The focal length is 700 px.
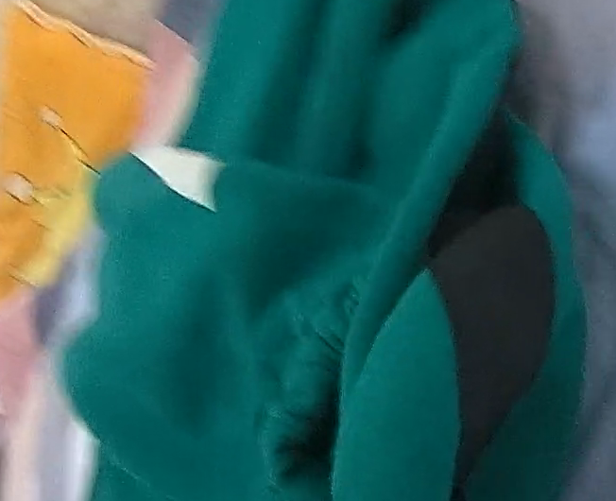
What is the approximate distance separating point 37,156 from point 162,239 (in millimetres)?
926

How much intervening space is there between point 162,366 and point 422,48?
8.00 inches

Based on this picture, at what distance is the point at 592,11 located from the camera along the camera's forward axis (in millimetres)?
287

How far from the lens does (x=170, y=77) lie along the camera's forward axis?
0.899 meters

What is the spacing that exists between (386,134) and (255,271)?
0.091m

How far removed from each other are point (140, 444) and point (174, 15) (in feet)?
2.245

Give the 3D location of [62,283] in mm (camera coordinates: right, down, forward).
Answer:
(-399, 46, 1083)

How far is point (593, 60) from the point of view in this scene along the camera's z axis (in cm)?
27.5

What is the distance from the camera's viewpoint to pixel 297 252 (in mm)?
316

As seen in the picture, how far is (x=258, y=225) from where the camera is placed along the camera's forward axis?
1.052 ft

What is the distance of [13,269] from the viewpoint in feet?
4.228

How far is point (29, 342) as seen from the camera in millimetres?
1155

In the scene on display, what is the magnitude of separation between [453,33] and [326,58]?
76mm

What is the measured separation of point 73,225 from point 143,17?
1.269 feet

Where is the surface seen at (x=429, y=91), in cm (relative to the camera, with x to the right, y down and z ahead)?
(5.5, -7.5, 31.5)

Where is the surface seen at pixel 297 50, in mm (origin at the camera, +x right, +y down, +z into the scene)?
(-8, -113, 384)

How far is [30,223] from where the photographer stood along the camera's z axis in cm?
123.4

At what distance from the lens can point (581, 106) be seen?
0.889 ft
